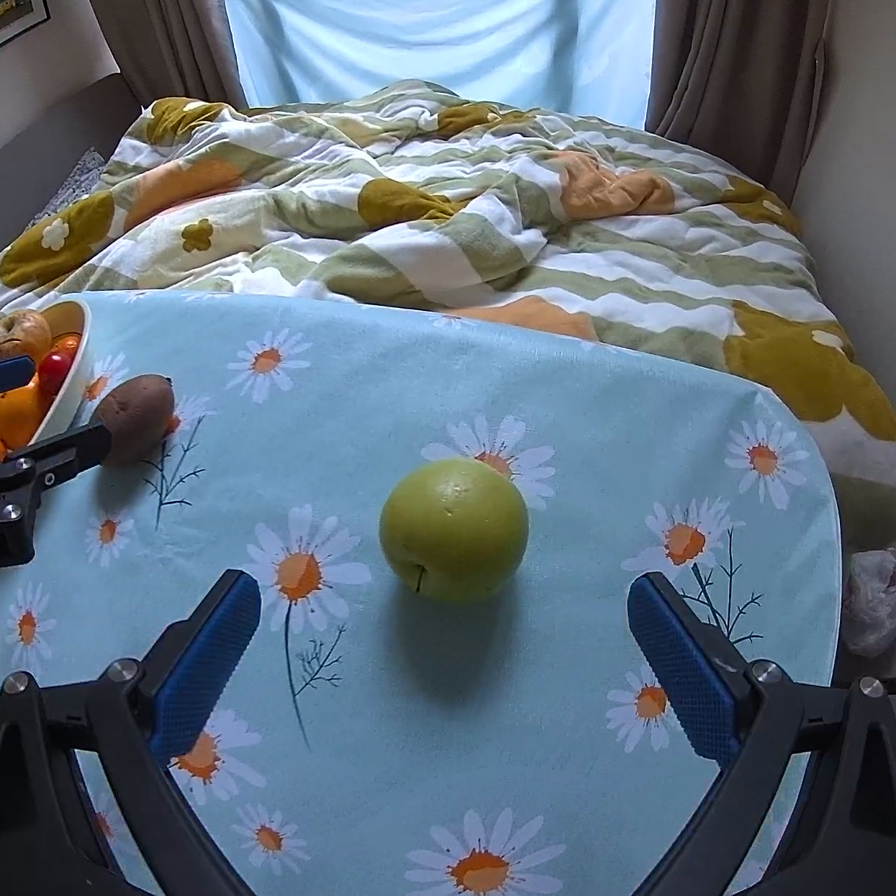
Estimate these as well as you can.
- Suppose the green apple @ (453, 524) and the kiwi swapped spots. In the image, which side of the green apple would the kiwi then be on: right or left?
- Right.
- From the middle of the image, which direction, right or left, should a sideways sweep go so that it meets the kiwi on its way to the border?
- Left.
